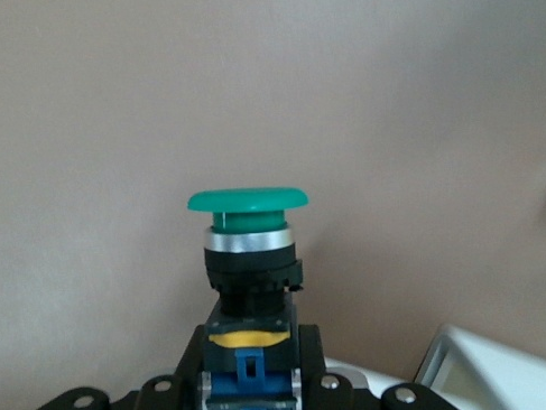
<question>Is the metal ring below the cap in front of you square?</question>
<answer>No, it's round.</answer>
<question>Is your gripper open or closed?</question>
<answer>Closed around an object</answer>
<question>Not the pixel distance, the real one: how far is the button near (248,255) from the surface at (321,392)?</question>
<answer>0.042 meters</answer>
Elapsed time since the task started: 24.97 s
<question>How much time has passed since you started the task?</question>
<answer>24.97 s have passed since the task started.</answer>
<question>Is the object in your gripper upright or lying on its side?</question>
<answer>It is upright, with its wide cap at the top.</answer>
